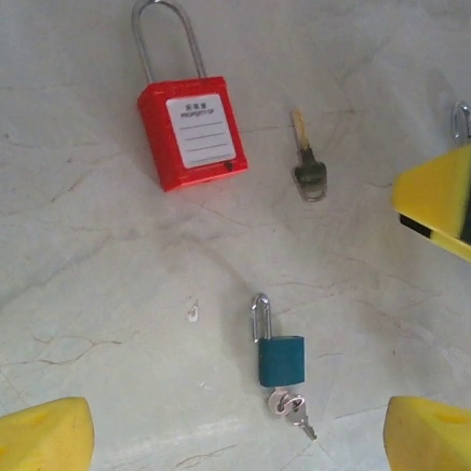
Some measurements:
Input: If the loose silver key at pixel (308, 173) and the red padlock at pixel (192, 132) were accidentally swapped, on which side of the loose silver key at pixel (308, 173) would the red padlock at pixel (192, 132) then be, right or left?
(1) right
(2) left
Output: 1
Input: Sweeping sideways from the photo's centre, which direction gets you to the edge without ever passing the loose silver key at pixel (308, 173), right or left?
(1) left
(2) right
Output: 1
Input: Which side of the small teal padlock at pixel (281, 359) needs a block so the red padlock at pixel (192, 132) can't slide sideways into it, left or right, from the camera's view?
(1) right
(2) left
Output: 2
